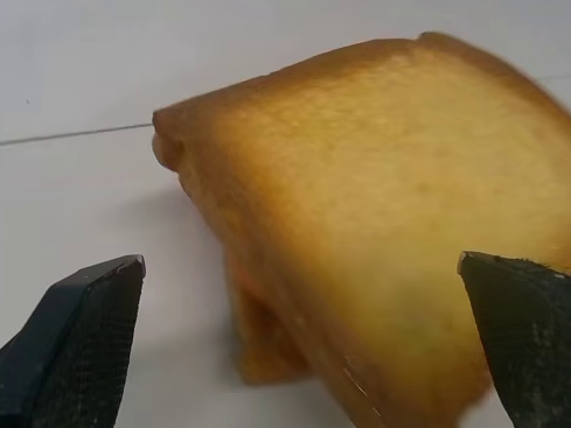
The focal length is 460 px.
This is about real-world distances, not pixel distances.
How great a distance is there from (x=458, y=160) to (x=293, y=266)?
71mm

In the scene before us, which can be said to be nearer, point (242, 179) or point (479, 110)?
point (242, 179)

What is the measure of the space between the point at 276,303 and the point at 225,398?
0.044 m

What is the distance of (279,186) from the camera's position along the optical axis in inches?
5.05

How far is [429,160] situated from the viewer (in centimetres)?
14.8

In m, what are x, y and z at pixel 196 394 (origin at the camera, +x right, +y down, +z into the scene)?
(-0.027, 0.056, 0.140)

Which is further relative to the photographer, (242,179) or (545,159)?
(545,159)

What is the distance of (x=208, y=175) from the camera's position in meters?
0.128

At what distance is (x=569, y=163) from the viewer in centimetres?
16.6

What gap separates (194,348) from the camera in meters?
0.150

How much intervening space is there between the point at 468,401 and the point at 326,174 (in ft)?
0.225

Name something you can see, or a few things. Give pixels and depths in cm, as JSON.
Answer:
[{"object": "bread slice", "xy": [405, 214], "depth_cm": 13.4}]

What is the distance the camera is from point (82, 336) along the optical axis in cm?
6.8

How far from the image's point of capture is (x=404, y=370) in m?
0.107

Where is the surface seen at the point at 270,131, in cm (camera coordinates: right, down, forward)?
(-0.5, -2.5, 13.9)

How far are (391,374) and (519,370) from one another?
0.031 m

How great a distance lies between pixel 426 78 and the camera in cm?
17.2

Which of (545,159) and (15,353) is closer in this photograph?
(15,353)
